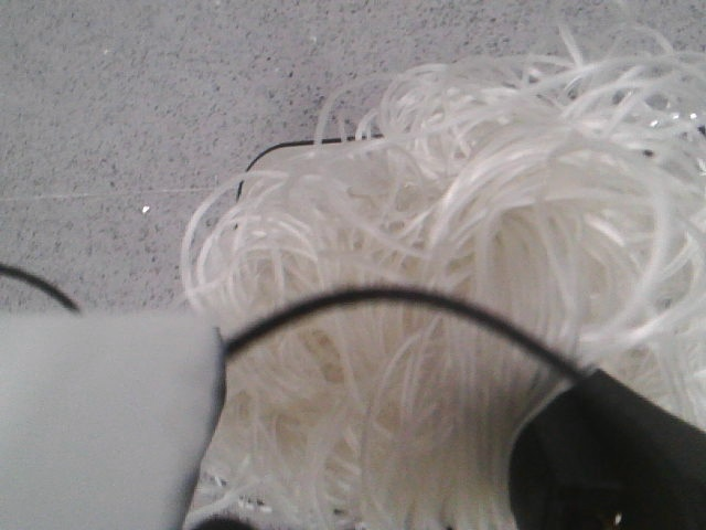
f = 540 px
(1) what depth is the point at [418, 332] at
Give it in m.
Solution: About 0.118 metres.
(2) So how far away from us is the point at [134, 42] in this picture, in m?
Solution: I'd estimate 0.321 metres.
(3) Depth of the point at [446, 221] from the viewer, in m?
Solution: The point at [446, 221] sits about 0.124 metres away.
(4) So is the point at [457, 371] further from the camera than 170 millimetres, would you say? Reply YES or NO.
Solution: NO
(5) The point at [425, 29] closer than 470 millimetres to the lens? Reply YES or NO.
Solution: YES
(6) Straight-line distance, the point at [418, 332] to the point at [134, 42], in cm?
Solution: Approximately 28.4 centimetres.
